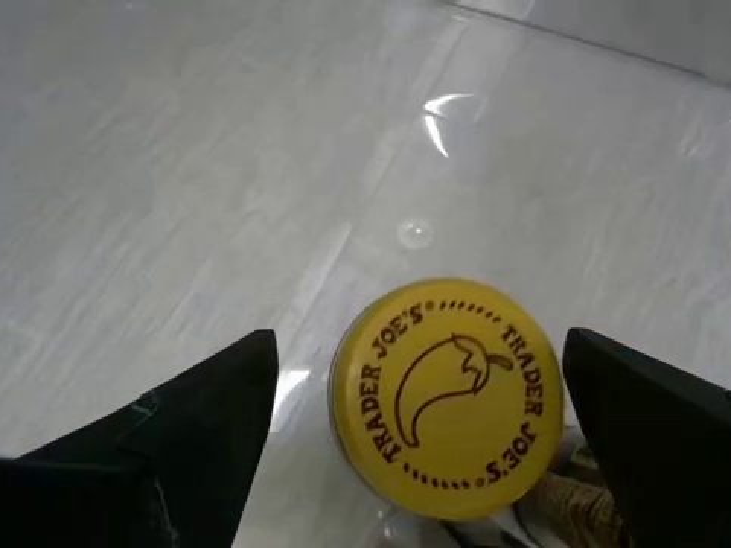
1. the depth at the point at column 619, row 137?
0.244 metres.
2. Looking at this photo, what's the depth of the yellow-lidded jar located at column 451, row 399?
0.100 metres.
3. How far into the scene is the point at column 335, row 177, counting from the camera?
0.235 metres.
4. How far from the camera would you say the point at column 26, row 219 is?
0.227 metres.
